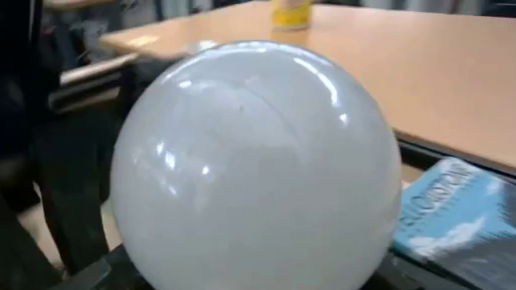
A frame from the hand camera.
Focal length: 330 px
After turning the image a quarter turn counterclockwise, would the blue book sit below or above the lightbulb?
above
Turn the image a quarter turn counterclockwise. Which of the blue book or the lightbulb would then be further right?
the blue book
An instruction says 'move ___ from the lightbulb to reach the blue book' in the camera's view. Which word would make it wrong, left or right?
left
If y counts upward from the bottom of the image, does max(y of the lightbulb, y of the blue book) equal the y of the lightbulb?
yes
A robot must accept the correct claim about distance to the camera. Which does it accept: the blue book is nearer or the lightbulb is nearer?
the lightbulb is nearer
